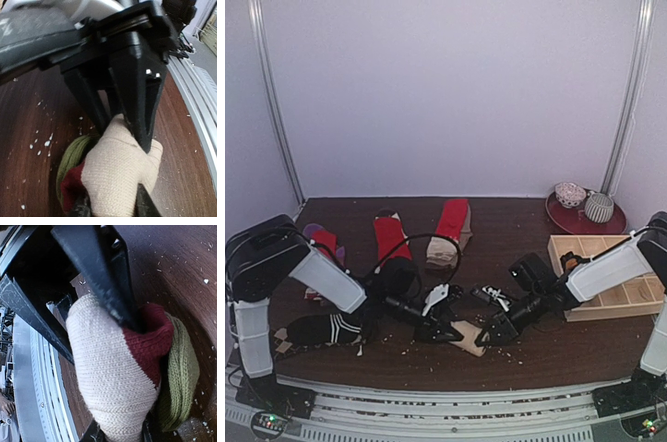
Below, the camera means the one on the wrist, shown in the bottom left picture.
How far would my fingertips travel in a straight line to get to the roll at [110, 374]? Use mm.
46
